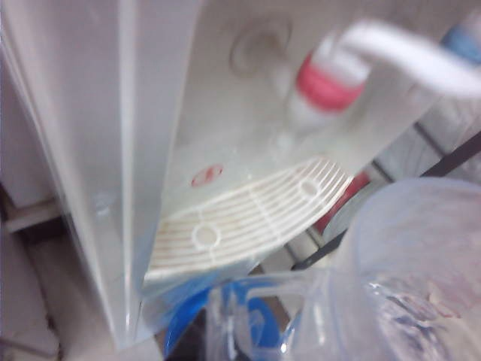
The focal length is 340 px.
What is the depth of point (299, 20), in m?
0.159
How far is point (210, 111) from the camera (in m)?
0.189
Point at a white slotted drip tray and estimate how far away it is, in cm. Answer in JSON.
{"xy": [249, 221], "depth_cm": 31.4}
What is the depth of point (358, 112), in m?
0.310
